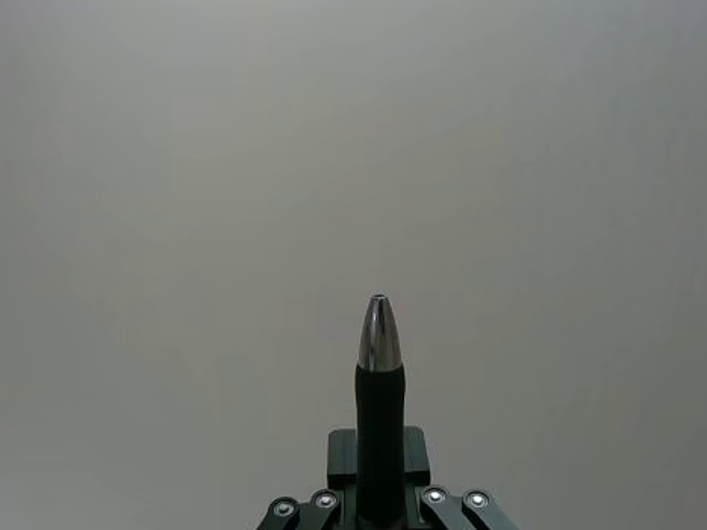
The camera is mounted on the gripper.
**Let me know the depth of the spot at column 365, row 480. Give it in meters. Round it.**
0.13

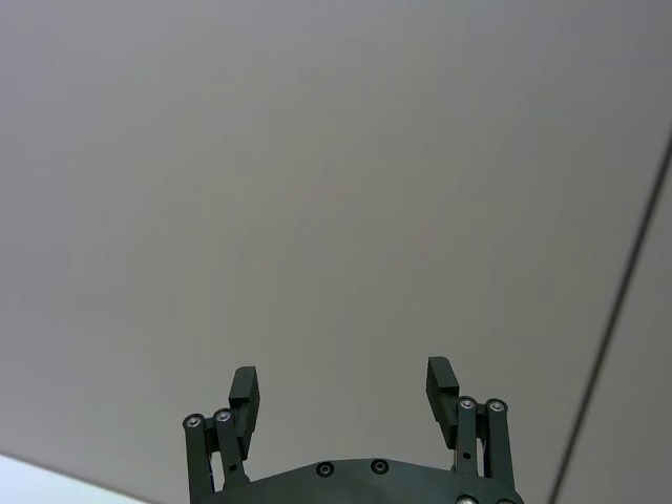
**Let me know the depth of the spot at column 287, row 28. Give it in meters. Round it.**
0.25

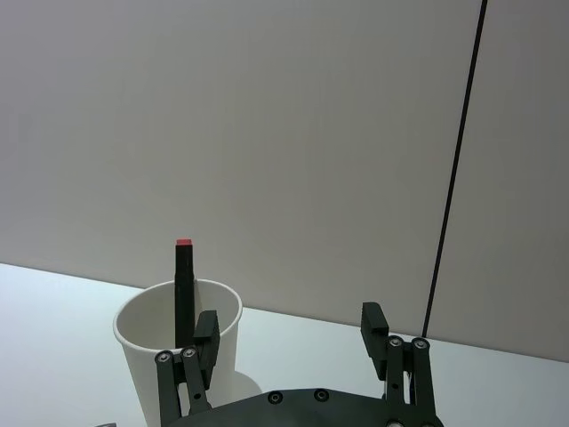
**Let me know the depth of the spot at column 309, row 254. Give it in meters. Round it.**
0.40

